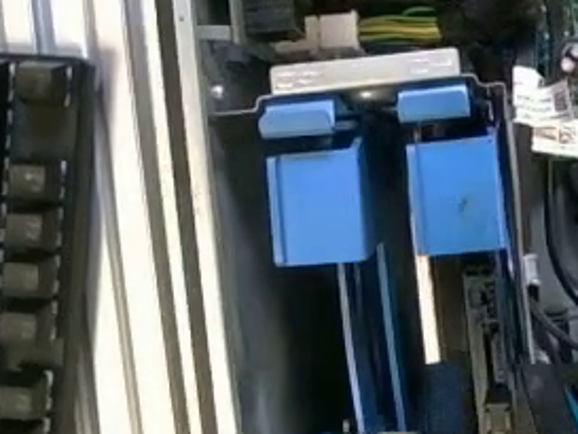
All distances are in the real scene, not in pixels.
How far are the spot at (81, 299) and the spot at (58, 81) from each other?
About 9 cm, straight-line.

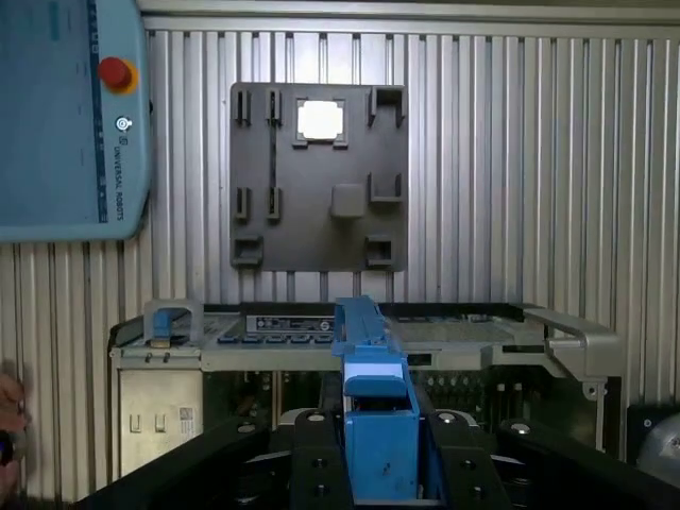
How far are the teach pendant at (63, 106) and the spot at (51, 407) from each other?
About 35 cm, straight-line.

